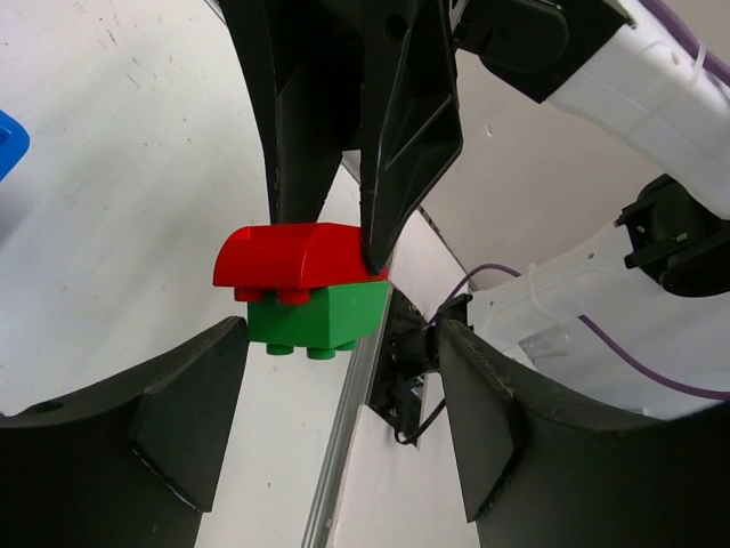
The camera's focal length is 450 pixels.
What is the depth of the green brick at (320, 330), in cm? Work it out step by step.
Real size: about 2.2 cm
Opposite edges: (316, 288), (324, 359)
Size in the image = sqrt((324 - 316)^2 + (359 - 288)^2) = 71 px
Depth = focal length * real size / size in the image = 450 * 2.2 / 71 = 13.9 cm
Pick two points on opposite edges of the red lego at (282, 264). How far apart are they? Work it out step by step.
Real size: about 4.7 cm
Opposite edges: (215, 267), (362, 261)
Size in the image = sqrt((362 - 215)^2 + (267 - 261)^2) = 147 px
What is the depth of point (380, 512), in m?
0.513
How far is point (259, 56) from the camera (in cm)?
16.3
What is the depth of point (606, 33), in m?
0.224
